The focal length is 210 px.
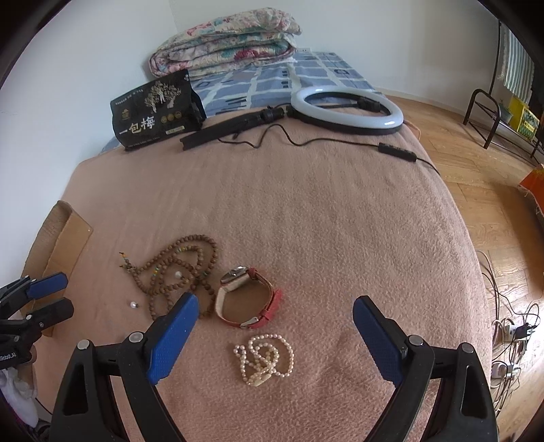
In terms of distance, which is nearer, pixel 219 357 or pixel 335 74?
pixel 219 357

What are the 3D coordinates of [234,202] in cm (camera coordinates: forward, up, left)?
(27.2, 4.4, 5.2)

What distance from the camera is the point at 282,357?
16.6cm

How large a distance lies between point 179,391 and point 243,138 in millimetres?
394

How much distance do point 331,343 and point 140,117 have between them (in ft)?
1.84

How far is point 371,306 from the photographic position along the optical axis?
3.70 inches

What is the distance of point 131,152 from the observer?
0.42 m

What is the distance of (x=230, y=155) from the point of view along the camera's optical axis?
330 mm

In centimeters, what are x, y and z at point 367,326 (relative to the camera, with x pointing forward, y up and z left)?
(8.9, -4.5, -4.7)

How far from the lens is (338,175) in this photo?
275 mm

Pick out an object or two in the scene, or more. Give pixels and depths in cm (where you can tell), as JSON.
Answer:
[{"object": "pearl stud", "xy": [133, 305], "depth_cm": 20.3}, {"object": "tangled brown wooden bead necklace", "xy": [180, 272]}, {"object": "open cardboard box", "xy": [58, 238]}, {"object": "folded quilt", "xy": [224, 44]}, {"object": "ring light", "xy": [350, 109]}, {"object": "small pearl necklace", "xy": [265, 360]}]

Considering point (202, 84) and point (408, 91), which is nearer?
point (202, 84)

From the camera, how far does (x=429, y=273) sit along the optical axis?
0.18m

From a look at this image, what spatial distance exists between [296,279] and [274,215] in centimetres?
8.5

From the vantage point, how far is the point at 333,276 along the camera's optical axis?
0.659ft

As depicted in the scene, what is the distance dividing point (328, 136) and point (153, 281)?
1.153ft

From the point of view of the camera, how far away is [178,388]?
155 millimetres

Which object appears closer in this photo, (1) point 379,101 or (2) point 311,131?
(2) point 311,131
